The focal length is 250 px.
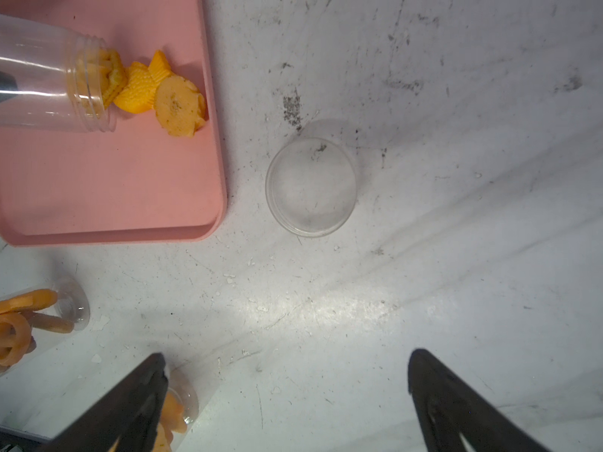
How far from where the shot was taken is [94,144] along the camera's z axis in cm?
22.7

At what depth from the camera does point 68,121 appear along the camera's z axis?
0.195 m

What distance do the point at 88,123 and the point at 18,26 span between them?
0.066 m

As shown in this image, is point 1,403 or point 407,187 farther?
point 1,403

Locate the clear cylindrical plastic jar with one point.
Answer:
(38, 90)

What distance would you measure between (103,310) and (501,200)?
1.221 feet

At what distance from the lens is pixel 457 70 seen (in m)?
0.155

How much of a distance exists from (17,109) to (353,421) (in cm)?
35.1

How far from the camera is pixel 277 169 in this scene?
0.192 m

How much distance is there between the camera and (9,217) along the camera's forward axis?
0.277m

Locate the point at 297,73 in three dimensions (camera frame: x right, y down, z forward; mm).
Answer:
(-4, -100, 176)

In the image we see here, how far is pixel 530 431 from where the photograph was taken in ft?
0.602

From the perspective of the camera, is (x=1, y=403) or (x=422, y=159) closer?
(x=422, y=159)

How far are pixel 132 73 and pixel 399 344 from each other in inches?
11.06

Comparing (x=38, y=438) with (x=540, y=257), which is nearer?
(x=540, y=257)

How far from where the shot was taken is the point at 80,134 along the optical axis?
0.754 feet

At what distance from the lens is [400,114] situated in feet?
0.546

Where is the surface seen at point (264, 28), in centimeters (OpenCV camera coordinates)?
(-2.7, -13.1, 17.6)
